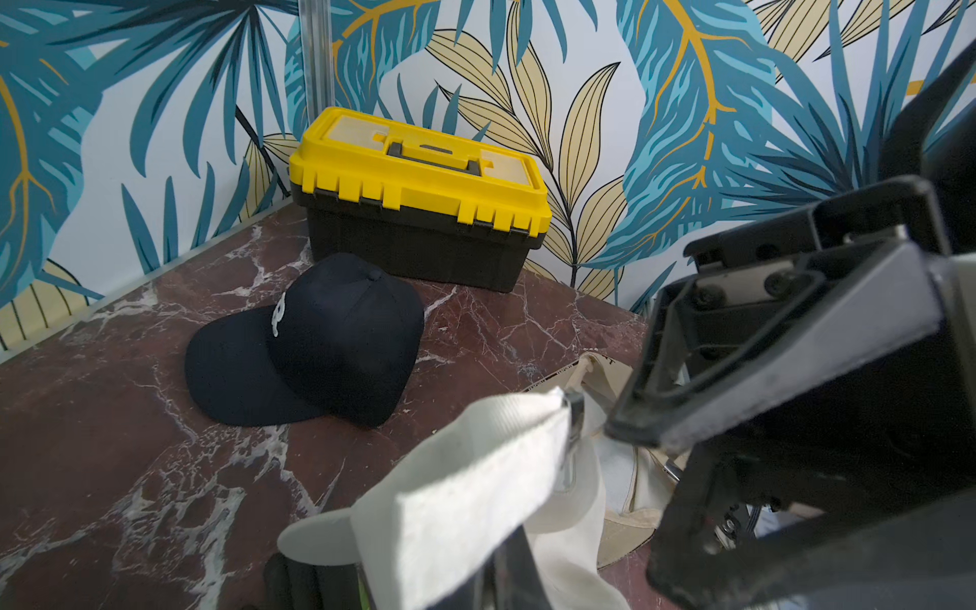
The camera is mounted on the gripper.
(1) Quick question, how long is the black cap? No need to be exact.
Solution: I'd guess 0.24m.
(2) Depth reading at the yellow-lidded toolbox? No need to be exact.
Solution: About 0.46m from the camera.
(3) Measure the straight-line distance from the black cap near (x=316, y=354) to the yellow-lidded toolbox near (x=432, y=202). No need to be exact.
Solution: My estimate is 0.24m.
